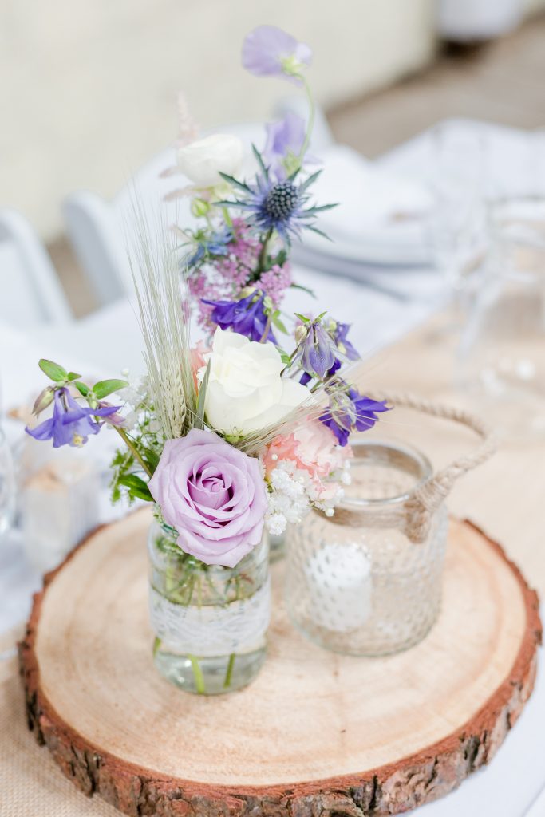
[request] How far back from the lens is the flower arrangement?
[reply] 757 millimetres
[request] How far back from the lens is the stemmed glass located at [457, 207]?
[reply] 1234 millimetres
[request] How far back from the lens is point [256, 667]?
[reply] 884 millimetres
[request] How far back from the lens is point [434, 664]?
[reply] 893 millimetres
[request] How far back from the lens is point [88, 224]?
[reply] 1430 millimetres
